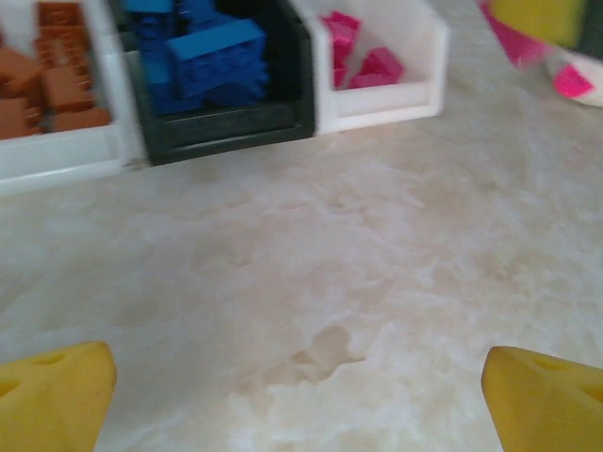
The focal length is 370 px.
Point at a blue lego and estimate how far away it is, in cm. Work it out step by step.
Location: (212, 56)
Endpoints: (214, 28), (223, 84)
Apparent size = sqrt((223 - 214)**2 + (84 - 28)**2) = 57 px
Real size ~ 3.6 cm
Distance = focal length * real size / apparent size = 370 * 3.6 / 57 = 23.4 cm
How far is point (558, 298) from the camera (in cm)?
28.5
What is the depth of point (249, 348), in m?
0.22
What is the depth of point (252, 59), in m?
0.27
